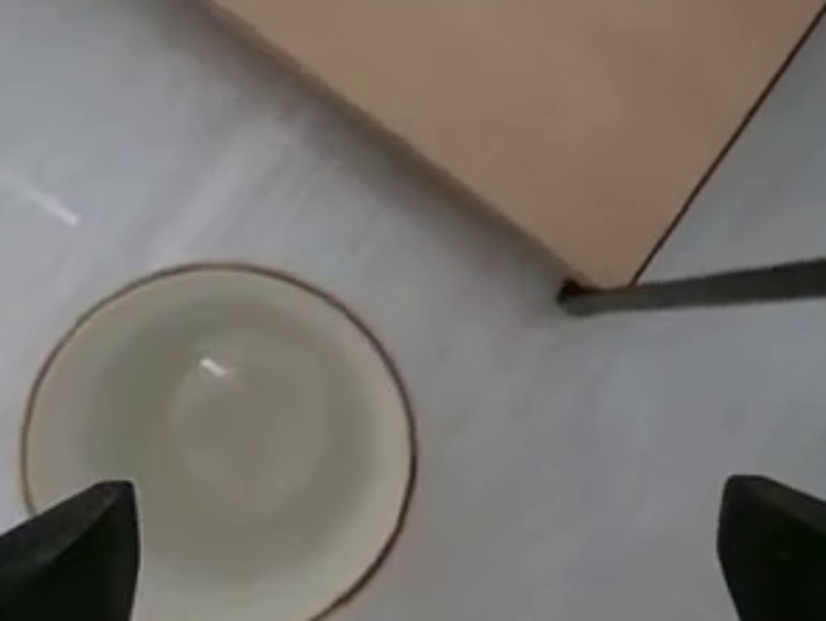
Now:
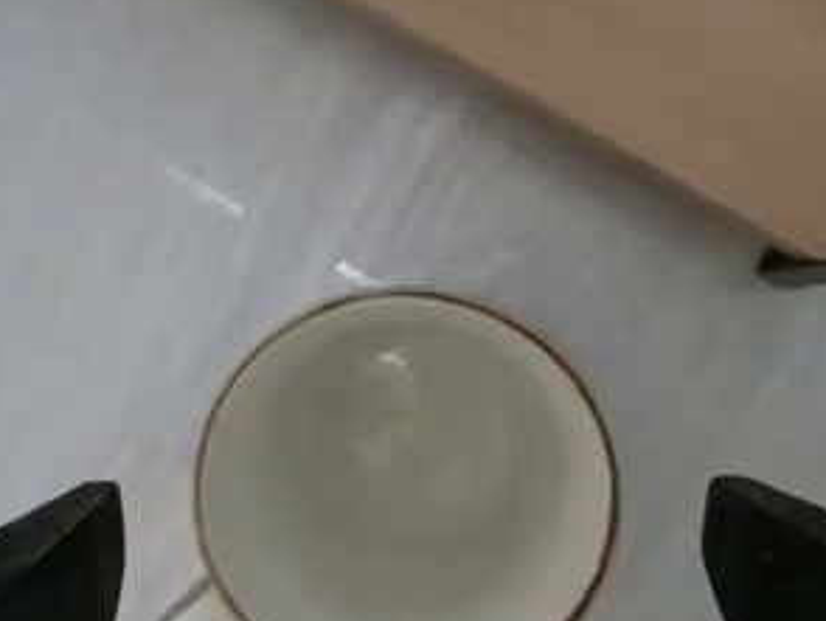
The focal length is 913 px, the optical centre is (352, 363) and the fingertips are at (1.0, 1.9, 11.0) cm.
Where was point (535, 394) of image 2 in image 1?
[352, 384]
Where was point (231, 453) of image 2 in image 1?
[56, 429]
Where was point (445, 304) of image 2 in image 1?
[278, 282]
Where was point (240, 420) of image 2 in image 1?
[66, 392]
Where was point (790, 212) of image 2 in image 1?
[584, 244]
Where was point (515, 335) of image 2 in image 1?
[341, 318]
